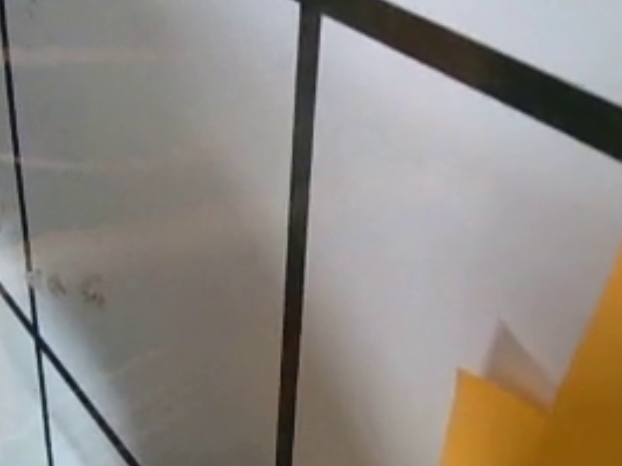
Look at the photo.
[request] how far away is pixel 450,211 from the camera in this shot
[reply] The camera is 8.6cm from pixel 450,211.
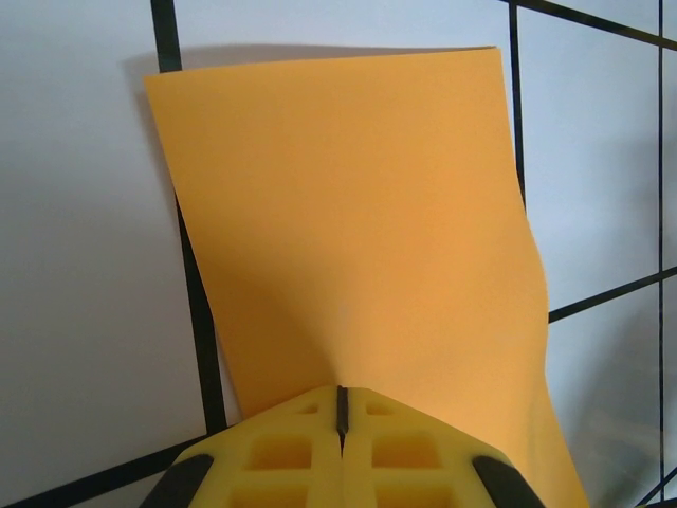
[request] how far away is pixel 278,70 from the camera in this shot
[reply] The camera is 8.4cm from pixel 278,70.
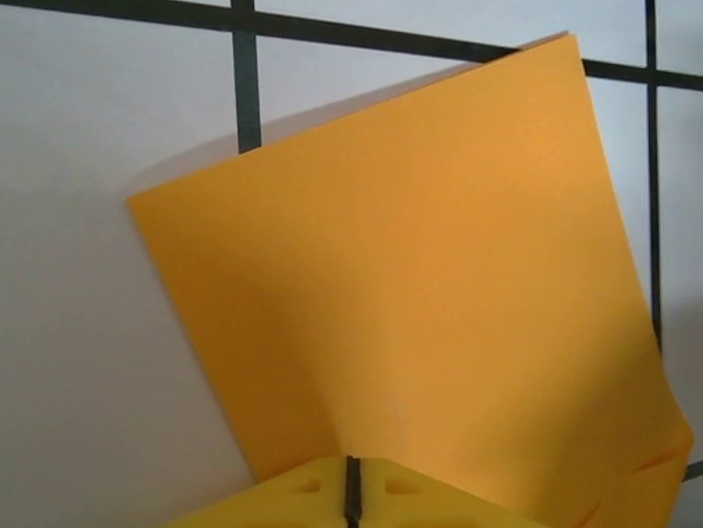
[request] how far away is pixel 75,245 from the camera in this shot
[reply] The camera is 8.0cm from pixel 75,245.
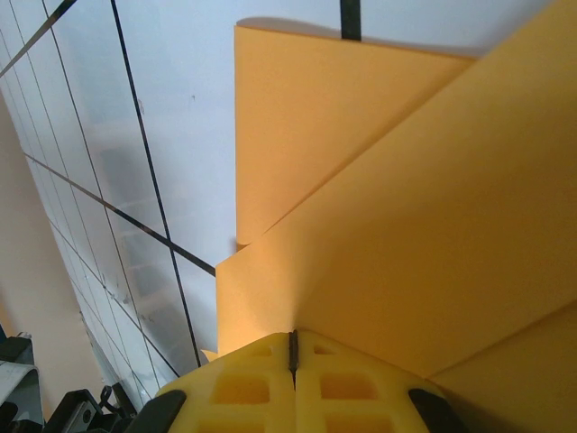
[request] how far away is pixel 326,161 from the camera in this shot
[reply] The camera is 6.7cm from pixel 326,161.
